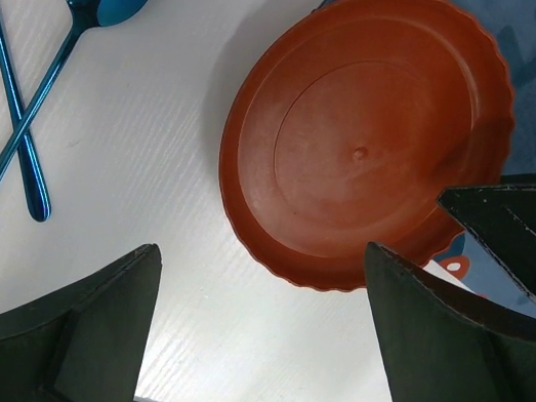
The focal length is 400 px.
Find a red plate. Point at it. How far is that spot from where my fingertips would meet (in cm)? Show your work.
Where the fingertips would meet: at (260, 253), depth ≈ 14.9 cm
Red plate: at (374, 108), depth ≈ 23.0 cm
Ahead = object depth − fingertip depth = 23.0 − 14.9 = 8.1 cm
Right of the fingertips ≈ 6.6 cm
Down from the fingertips ≈ -7.3 cm
Total distance = √(ahead² + right² + down²) = √(8.1² + 6.6² + (-7.3)²) = 12.7 cm
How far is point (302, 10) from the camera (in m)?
0.20
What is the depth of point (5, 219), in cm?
21.9
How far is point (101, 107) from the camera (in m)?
0.20
